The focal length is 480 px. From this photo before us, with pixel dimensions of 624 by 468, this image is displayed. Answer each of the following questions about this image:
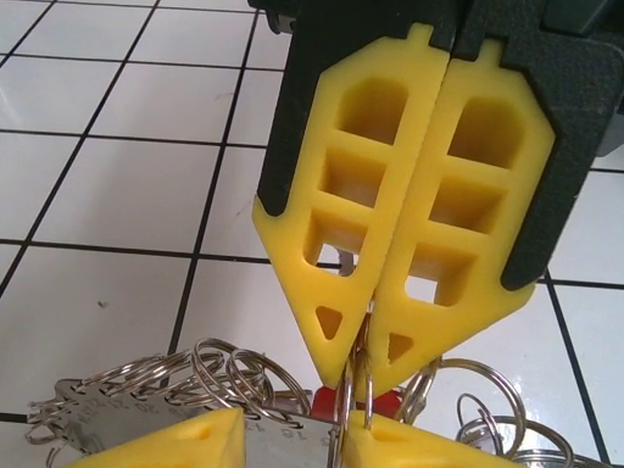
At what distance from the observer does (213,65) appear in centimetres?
40.7

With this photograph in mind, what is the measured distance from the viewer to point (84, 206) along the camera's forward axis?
0.294 m

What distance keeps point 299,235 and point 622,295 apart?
256 millimetres

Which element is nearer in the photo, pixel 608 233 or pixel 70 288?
pixel 70 288

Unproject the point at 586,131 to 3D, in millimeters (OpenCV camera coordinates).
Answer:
(44, -16, 79)

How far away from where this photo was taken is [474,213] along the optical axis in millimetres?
91

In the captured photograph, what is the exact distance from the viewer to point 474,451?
7.3cm

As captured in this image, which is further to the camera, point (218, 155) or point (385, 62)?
point (218, 155)

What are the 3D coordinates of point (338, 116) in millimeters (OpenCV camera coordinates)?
(5, -21, 87)

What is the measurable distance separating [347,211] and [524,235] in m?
0.030

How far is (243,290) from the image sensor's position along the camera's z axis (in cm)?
26.0

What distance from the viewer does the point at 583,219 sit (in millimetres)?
311

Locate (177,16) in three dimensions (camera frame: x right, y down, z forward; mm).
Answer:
(-128, -207, 460)

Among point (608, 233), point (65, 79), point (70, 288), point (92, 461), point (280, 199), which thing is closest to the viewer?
point (92, 461)

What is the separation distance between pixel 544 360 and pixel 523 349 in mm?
11

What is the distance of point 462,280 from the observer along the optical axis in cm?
8.9

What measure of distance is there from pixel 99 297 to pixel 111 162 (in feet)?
0.363

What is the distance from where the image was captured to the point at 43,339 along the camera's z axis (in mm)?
233

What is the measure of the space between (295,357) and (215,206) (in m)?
0.114

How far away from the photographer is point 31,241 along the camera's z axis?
0.896 ft

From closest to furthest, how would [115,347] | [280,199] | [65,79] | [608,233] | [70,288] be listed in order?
[280,199] < [115,347] < [70,288] < [608,233] < [65,79]

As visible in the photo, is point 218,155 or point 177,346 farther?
point 218,155

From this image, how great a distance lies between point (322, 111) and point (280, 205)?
1.8 cm
